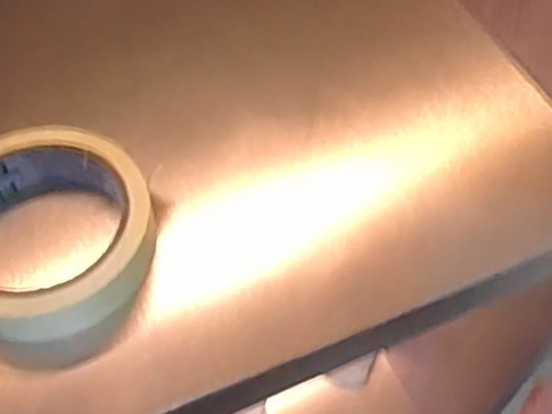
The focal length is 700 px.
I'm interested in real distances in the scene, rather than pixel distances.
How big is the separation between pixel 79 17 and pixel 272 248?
42.7 centimetres

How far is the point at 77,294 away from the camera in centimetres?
29.2

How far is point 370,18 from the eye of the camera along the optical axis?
0.59 meters

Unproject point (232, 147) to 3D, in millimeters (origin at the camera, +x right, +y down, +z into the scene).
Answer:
(-43, -59, 693)

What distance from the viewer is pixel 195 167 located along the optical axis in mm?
691

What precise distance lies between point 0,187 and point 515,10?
0.29 meters

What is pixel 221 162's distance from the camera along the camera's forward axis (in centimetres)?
70.5

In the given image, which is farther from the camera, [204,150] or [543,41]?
[204,150]

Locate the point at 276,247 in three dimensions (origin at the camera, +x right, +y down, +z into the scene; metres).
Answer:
(0.000, 0.052, 0.911)

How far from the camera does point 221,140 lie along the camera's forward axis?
0.68 meters

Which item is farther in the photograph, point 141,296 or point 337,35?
point 337,35

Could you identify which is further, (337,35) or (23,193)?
(337,35)

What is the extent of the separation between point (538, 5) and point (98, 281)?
265 millimetres

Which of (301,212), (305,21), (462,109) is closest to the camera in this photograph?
(305,21)

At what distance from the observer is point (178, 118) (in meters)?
0.65

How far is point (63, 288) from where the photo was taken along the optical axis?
292 millimetres

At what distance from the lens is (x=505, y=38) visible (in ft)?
1.31

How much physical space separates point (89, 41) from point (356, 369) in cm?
43.9

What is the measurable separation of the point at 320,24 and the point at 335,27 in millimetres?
15

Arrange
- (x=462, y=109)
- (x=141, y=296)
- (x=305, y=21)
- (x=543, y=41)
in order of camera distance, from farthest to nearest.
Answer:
(x=462, y=109)
(x=305, y=21)
(x=543, y=41)
(x=141, y=296)

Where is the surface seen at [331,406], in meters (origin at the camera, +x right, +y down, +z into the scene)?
(0.059, 0.211, 0.743)

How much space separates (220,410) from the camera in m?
0.31

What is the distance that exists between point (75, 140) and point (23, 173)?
0.119ft
